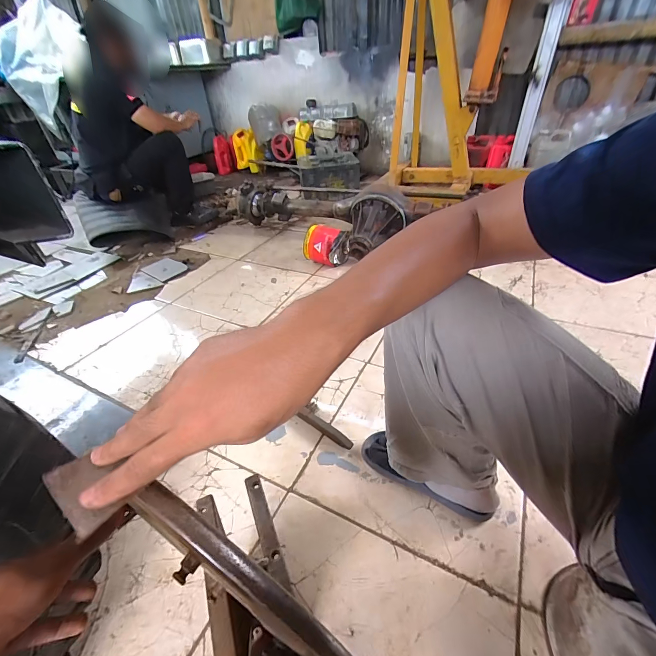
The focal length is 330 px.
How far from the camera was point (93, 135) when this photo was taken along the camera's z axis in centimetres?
143.6

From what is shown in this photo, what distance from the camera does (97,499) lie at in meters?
0.195

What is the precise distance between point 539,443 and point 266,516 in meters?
0.372

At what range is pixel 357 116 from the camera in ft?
7.457

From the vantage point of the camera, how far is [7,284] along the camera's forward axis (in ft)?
4.582

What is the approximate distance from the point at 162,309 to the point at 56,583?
113.1cm

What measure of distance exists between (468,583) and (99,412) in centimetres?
87.2

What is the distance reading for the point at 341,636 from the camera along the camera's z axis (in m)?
0.469

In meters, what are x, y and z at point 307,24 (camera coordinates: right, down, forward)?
(-0.107, -1.591, 1.711)

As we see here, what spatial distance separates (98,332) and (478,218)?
1.229 meters

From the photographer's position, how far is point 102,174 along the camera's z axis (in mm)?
1535

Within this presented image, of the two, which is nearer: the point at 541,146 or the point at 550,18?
the point at 550,18

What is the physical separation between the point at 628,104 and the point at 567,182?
2199 millimetres

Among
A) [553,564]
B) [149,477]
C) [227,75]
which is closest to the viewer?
[149,477]

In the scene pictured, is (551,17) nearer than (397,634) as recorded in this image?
No

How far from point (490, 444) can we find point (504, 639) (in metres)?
0.308

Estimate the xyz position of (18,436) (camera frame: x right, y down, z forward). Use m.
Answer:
(-0.287, 0.100, 0.303)

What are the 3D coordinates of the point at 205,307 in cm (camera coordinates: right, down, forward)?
(-46.2, -7.9, 123.7)

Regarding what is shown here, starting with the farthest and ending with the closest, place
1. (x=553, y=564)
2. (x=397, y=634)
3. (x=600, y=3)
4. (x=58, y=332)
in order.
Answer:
1. (x=600, y=3)
2. (x=58, y=332)
3. (x=553, y=564)
4. (x=397, y=634)

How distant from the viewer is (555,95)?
1.714 metres

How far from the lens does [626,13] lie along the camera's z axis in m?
1.487

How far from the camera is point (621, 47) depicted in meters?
1.532

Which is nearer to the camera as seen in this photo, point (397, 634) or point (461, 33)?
point (397, 634)
